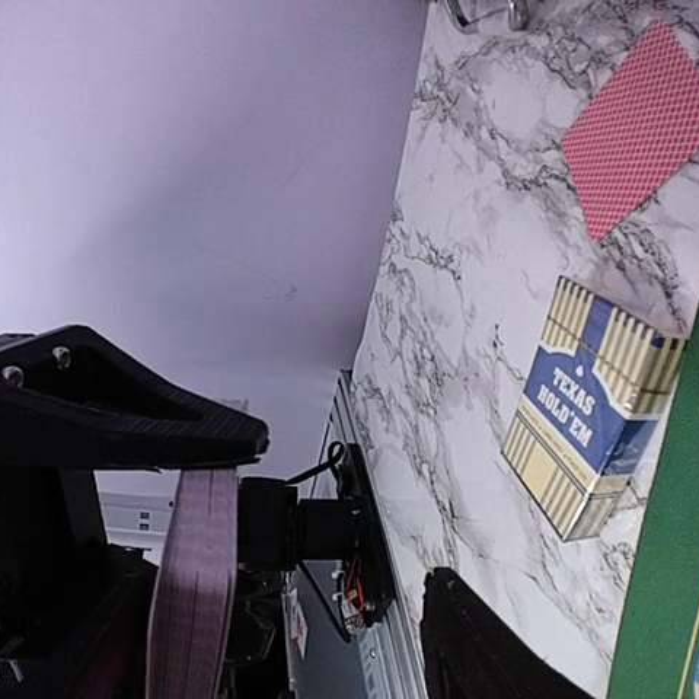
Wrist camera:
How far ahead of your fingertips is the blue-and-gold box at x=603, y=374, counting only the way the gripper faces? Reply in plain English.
Depth-wise, along the approach, the blue-and-gold box at x=603, y=374 lies in front of the fingers by 3.0 inches.
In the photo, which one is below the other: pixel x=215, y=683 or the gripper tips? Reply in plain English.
Pixel x=215, y=683 appears below the gripper tips in the photo.
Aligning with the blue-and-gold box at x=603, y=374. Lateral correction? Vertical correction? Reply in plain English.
Aiming the tool tip at the blue-and-gold box at x=603, y=374 without moving forward requires 4.6 inches right and 0.3 inches up.
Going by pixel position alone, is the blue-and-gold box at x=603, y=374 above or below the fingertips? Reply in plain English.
In the photo, the blue-and-gold box at x=603, y=374 is above the fingertips.
